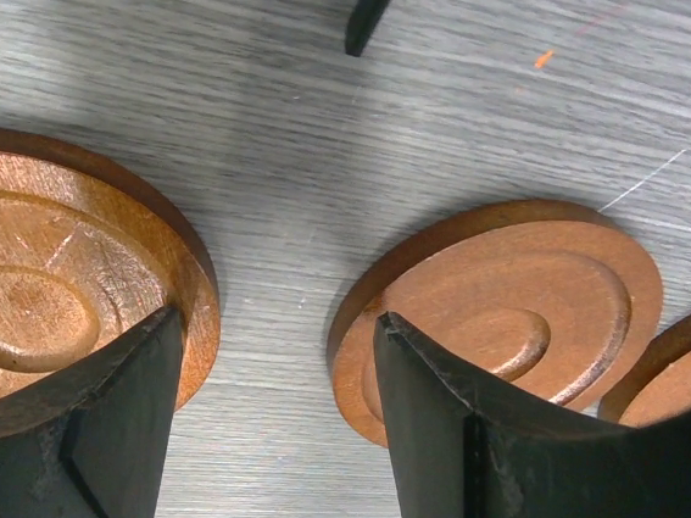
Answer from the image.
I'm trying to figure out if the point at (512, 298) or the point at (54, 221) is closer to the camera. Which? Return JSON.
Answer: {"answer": "point at (54, 221)"}
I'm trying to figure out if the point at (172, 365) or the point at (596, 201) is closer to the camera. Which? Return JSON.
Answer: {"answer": "point at (172, 365)"}
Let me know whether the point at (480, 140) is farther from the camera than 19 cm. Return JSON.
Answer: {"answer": false}
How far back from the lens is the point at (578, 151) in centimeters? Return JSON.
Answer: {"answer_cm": 15.0}
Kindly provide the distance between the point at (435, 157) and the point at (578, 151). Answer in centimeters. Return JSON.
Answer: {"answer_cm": 4.0}
